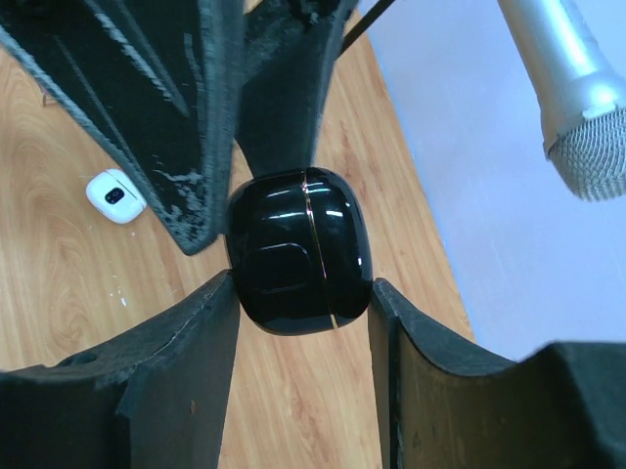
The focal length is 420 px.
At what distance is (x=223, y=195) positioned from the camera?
10.7cm

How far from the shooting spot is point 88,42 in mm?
100

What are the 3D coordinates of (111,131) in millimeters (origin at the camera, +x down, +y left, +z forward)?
(-26, 51, 107)

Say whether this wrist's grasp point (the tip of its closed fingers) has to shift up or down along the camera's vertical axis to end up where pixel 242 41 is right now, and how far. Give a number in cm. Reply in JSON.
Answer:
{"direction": "up", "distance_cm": 6.3}

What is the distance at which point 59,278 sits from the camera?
390 millimetres

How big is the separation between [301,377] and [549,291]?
1.189ft

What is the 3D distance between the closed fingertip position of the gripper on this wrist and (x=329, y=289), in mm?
24

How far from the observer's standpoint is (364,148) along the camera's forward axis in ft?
2.165

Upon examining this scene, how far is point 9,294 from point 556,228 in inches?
24.45

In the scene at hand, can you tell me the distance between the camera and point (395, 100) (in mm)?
726

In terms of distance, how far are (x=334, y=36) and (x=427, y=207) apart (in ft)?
1.908

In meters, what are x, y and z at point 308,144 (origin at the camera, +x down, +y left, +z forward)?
(-0.035, 0.002, 0.164)

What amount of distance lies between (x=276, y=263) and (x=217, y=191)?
0.100 feet

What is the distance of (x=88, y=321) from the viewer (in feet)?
1.291

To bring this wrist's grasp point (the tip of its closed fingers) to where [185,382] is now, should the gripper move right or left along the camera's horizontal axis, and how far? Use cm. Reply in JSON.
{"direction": "left", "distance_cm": 2.3}

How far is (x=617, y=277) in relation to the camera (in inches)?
19.93

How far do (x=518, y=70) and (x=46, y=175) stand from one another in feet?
1.896

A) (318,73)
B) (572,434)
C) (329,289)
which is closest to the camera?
(572,434)

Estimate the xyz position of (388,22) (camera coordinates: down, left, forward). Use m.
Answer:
(-0.361, -0.130, 0.708)

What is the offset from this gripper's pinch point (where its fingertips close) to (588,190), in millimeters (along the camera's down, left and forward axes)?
(-39, -138, 52)

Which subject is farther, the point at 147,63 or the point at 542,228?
the point at 542,228

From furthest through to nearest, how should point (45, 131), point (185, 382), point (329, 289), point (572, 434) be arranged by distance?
1. point (45, 131)
2. point (329, 289)
3. point (185, 382)
4. point (572, 434)

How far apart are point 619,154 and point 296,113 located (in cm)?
14.9

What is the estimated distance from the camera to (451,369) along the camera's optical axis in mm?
63

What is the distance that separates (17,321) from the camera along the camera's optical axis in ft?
1.194

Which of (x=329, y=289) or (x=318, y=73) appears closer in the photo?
(x=329, y=289)

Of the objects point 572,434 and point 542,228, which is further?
point 542,228
